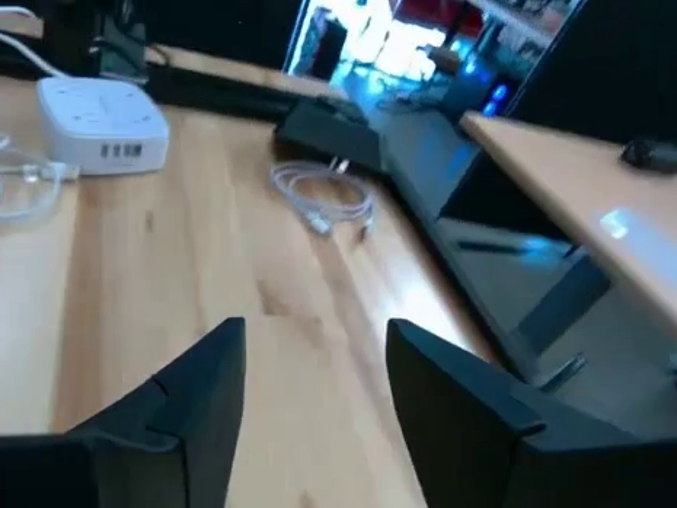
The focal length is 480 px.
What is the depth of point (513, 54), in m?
3.249
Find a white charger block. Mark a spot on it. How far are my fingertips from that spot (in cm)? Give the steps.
Where the fingertips would meet: at (329, 338), depth ≈ 10.9 cm
White charger block: at (104, 124), depth ≈ 40.7 cm
Forward = object depth − fingertip depth = 40.7 − 10.9 = 29.8 cm
Right of the fingertips ≈ -16.5 cm
Down from the fingertips ≈ -13.4 cm
Total distance = √(forward² + right² + down²) = √(29.8² + (-16.5)² + (-13.4)²) = 36.6 cm
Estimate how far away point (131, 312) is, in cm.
32.2
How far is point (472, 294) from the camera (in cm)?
44.3
